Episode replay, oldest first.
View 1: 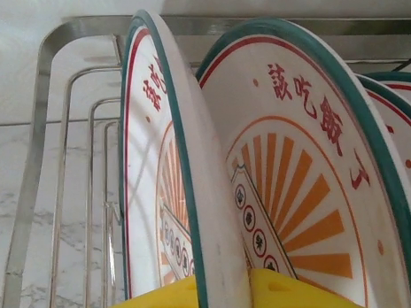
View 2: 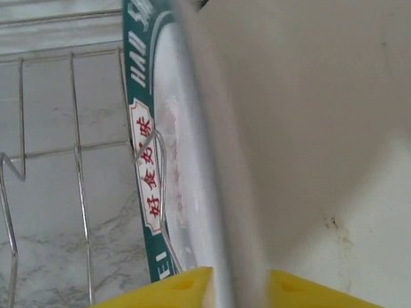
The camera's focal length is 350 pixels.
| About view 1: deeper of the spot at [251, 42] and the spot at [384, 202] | the spot at [251, 42] |
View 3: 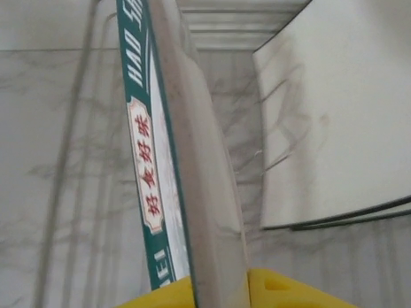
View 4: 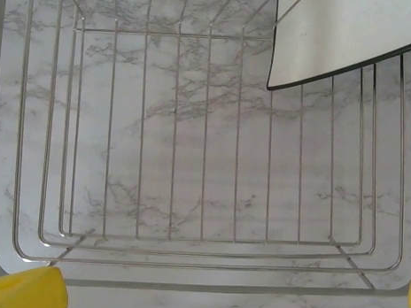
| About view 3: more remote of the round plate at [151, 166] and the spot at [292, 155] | the spot at [292, 155] |
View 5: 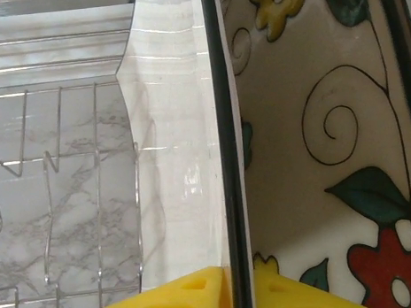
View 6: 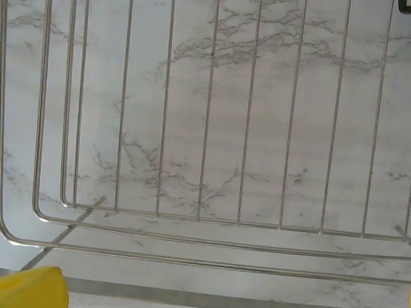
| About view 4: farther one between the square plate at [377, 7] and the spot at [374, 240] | the spot at [374, 240] |
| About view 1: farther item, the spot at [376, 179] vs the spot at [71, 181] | the spot at [71, 181] |
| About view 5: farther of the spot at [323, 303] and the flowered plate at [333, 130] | the flowered plate at [333, 130] |
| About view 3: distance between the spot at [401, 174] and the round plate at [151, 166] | 6.3 inches |
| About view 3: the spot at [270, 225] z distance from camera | 13.2 inches |
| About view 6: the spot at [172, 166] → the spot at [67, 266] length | 4.8 inches |
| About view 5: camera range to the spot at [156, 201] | 11.8 inches |
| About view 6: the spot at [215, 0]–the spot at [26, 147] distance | 7.5 inches |
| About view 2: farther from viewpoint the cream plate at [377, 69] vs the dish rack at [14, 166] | the dish rack |
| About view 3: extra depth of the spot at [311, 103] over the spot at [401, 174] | 4.1 inches |
